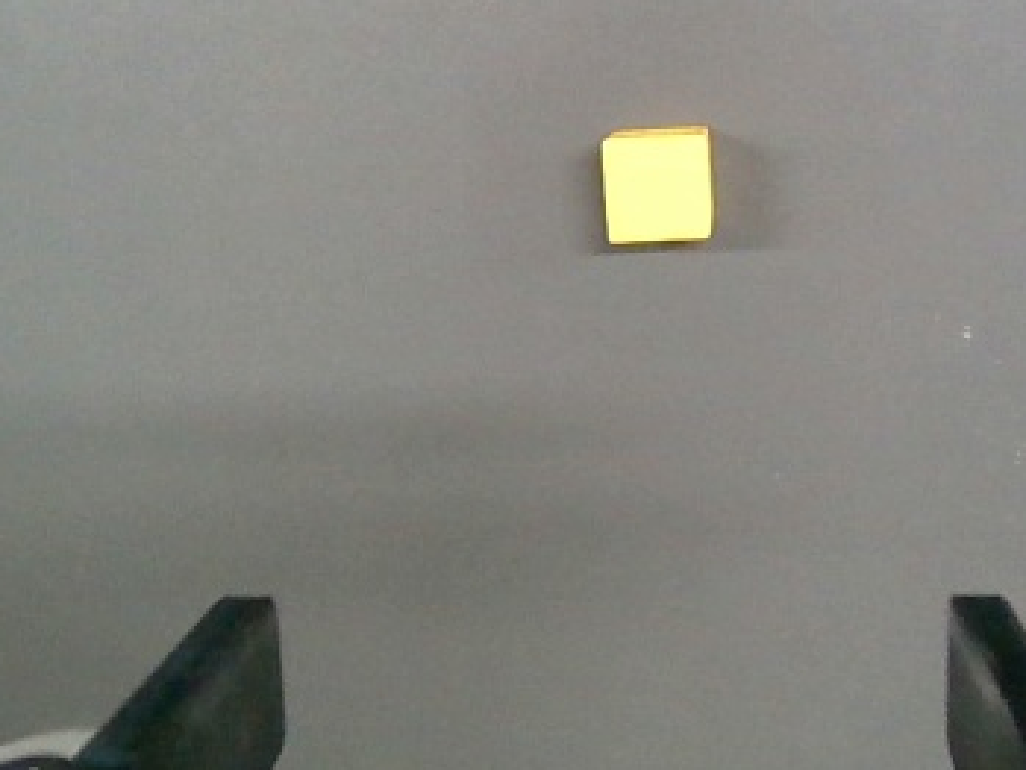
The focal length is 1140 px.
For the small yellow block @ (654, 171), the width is 52 millimeters.
